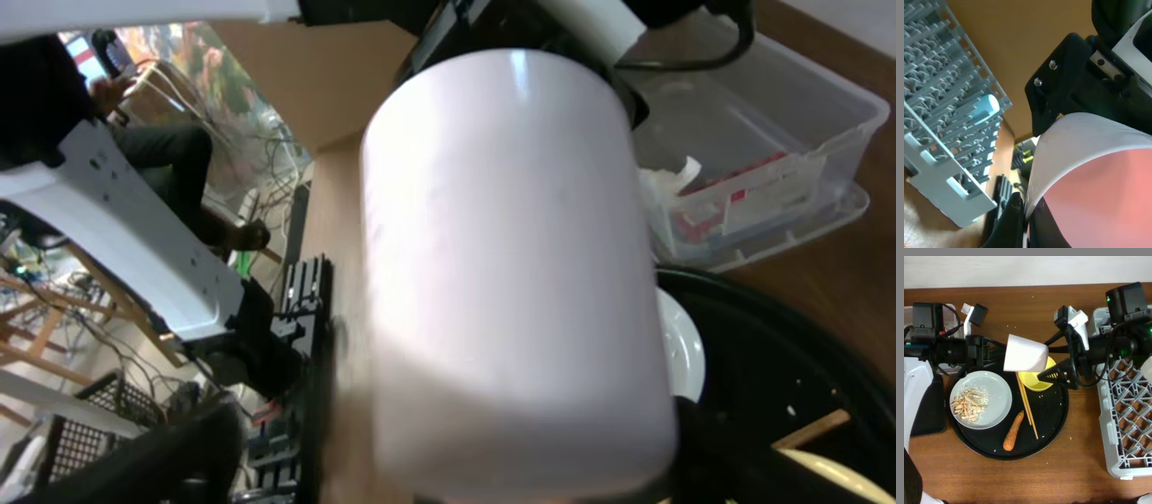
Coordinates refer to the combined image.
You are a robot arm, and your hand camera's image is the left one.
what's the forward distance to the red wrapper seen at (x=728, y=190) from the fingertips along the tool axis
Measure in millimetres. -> 298 mm.
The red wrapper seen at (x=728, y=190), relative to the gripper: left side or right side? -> Right.
